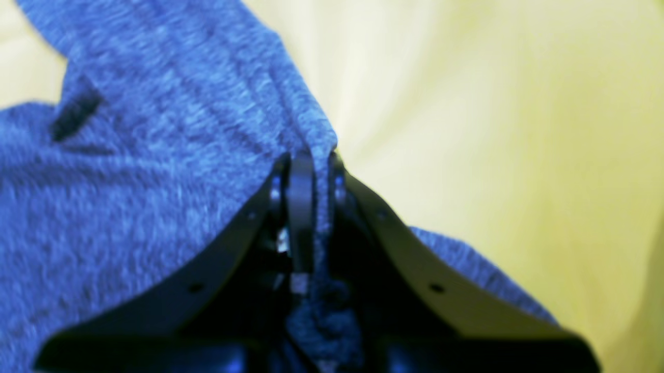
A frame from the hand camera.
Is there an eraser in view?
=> Nope
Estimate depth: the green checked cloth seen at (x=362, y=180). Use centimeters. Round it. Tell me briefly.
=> I don't see any green checked cloth in this image.
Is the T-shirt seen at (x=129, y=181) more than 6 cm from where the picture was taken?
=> Yep
